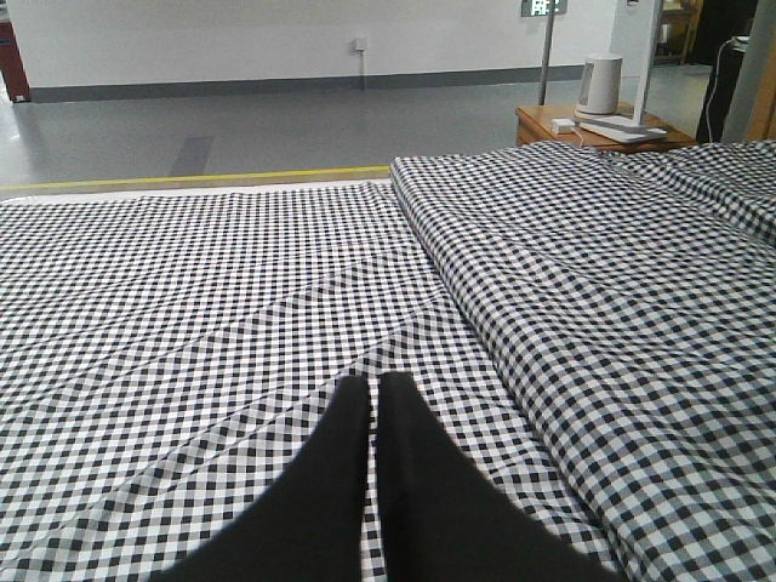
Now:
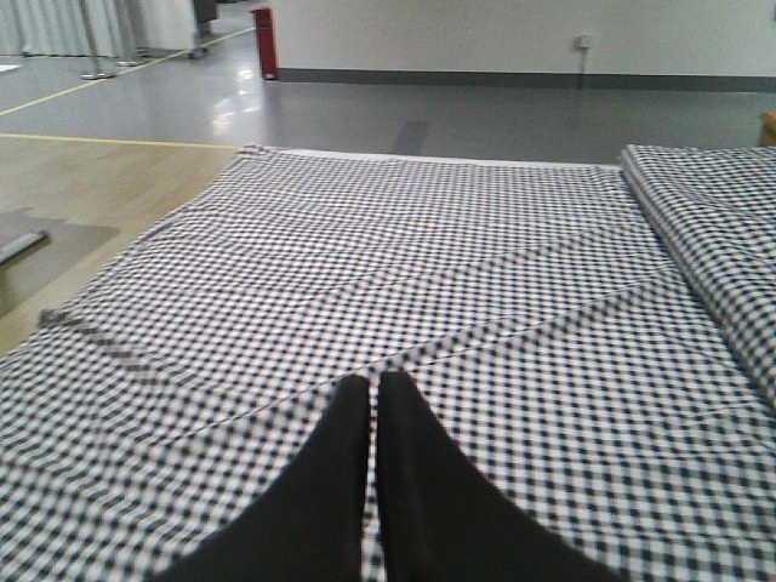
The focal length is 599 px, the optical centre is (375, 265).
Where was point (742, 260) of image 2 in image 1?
[505, 281]
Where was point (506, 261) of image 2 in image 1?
[273, 313]
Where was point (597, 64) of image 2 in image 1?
[373, 66]
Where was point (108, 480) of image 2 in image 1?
out of view
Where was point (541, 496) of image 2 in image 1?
out of view
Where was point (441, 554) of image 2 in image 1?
on the gripper
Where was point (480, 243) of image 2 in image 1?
[245, 294]
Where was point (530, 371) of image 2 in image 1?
hidden
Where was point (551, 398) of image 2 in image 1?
hidden
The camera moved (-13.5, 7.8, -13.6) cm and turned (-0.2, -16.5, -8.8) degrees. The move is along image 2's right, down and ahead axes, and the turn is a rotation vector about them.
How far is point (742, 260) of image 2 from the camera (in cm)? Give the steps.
Match in image 1: (505, 281)
Lens distortion: small
Without the rotation = (505, 281) rotated by (0.2, 16.5, 8.8) degrees = (698, 317)
Disparity in y = 317 - 260 = 57 px
Pixels from centre = 317 - 265 = 52 px
Depth = (focal length · move down - pixels from centre · move ahead) / disparity = (599 · 7.8 - 52 · (-13.6)) / 57 = (4672.2 - (-707.2)) / 57 = 5379.4 / 57 = 94.4 cm
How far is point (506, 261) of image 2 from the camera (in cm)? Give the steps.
Match in image 1: (273, 313)
Lens distortion: small
Without the rotation = (273, 313) rotated by (0.2, 16.5, 8.8) degrees = (440, 308)
Disparity in x = 440 - 506 = -66 px
Pixels from centre = 440 - 375 = 65 px
Depth = (focal length · move right - pixels from centre · move ahead) / disparity = (599 · (-13.5) - 65 · (-13.6)) / (-66) = (-8086.5 - (-884)) / (-66) = -7202.5 / (-66) = 109.1 cm
